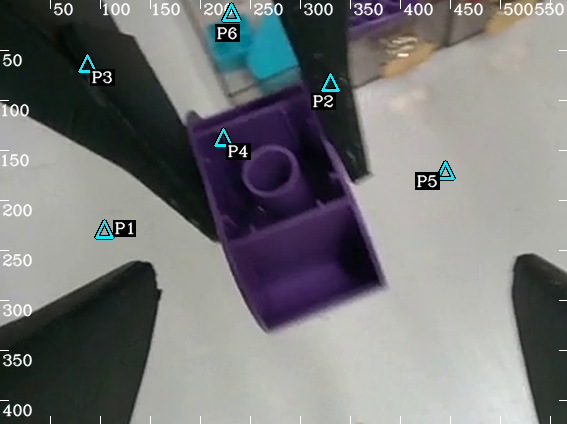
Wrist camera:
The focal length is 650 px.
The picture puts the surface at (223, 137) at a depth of 0.168 meters.
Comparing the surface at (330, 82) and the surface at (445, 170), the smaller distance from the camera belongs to the surface at (330, 82).
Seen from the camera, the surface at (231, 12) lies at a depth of 0.495 meters.
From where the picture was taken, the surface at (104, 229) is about 0.462 meters away.
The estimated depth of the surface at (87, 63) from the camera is 0.123 meters.
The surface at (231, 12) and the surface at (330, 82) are 0.375 meters apart.
